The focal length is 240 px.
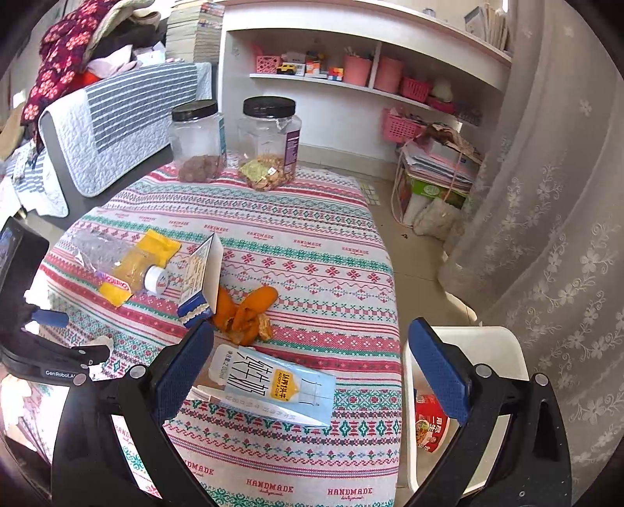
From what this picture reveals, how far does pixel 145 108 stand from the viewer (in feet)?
1.720

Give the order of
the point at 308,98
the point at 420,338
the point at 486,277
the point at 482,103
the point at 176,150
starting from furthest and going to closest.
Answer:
the point at 308,98 > the point at 482,103 > the point at 486,277 > the point at 176,150 > the point at 420,338

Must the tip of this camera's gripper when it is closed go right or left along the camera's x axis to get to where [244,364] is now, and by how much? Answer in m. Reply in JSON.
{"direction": "left", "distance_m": 0.056}

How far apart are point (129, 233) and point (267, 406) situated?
350 mm

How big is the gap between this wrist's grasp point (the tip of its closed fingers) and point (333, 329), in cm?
14.1

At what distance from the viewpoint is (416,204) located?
2.708ft

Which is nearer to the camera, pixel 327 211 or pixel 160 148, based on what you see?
pixel 327 211

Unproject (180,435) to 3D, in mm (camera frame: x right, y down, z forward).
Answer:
(-123, 168, 151)

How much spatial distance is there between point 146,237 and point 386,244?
0.712 meters

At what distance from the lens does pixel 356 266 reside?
331mm

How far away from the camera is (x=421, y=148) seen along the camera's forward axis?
2.348 feet

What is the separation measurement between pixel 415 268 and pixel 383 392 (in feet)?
1.941

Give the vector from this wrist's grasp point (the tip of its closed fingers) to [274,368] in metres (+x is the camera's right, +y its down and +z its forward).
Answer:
(-0.033, 0.058, 0.053)

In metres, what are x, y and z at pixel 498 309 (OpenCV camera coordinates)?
(0.410, 0.120, 0.404)

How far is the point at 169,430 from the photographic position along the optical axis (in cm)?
15.0

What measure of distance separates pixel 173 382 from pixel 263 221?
0.328 metres

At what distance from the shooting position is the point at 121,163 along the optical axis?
52.3 centimetres

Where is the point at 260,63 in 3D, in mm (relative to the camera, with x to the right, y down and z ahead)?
(-215, -785, 739)

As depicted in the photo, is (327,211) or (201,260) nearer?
(201,260)

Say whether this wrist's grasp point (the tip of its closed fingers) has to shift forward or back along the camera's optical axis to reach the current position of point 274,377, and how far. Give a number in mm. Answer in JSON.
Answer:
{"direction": "forward", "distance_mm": 47}

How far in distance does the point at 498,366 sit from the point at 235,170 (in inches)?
25.00

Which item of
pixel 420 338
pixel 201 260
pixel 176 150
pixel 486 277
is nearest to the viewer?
pixel 420 338

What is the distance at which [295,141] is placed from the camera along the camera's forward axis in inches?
16.16

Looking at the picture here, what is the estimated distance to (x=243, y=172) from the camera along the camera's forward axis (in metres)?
0.447

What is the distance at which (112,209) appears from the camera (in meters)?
0.355

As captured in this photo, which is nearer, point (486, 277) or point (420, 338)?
point (420, 338)

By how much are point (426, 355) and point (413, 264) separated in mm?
721
